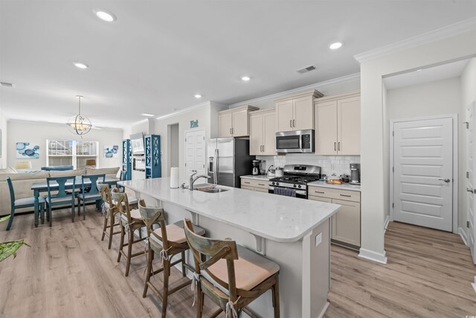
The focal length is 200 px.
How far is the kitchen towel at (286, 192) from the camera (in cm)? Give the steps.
Endpoints: (273, 190), (296, 193)
Real span: about 40.1 cm
Span in the image = sqrt((296 - 273)^2 + (193 - 190)^2) = 23 px
Distance = focal length * real span / span in the image = 200 * 40.1 / 23 = 348.7 cm
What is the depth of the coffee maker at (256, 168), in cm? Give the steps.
Endpoints: (256, 159), (256, 175)
Real span: about 37.4 cm
Span in the image = 175 - 159 = 16 px
Distance = focal length * real span / span in the image = 200 * 37.4 / 16 = 467.5 cm
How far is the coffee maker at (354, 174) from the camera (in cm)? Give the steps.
Endpoints: (354, 163), (355, 184)
Real span: about 34.4 cm
Span in the image = sqrt((355 - 354)^2 + (184 - 163)^2) = 21 px
Distance = focal length * real span / span in the image = 200 * 34.4 / 21 = 327.6 cm
